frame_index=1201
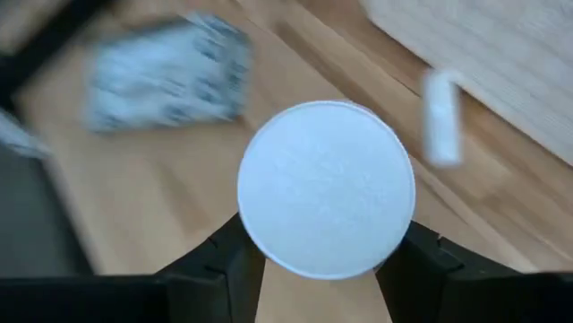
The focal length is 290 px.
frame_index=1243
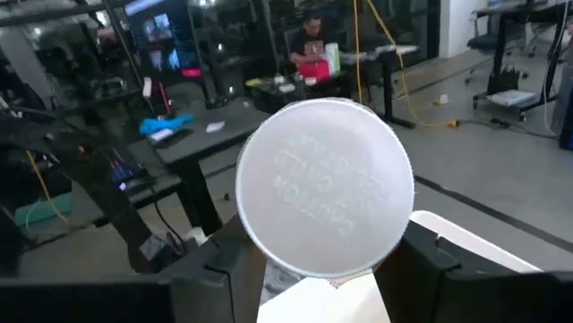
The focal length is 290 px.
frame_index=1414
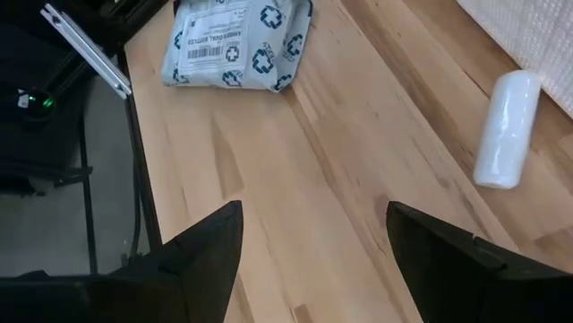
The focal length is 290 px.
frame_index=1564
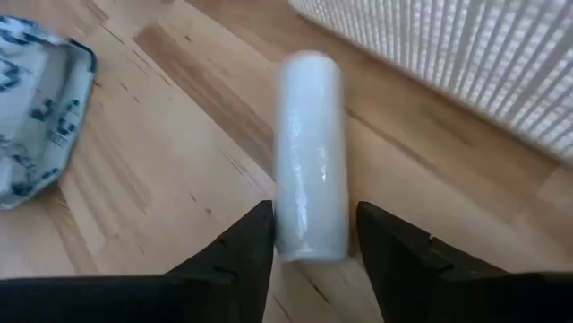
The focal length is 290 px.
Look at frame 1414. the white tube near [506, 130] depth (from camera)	192 mm
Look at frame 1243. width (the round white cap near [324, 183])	46 mm
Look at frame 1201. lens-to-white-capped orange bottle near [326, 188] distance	74 mm
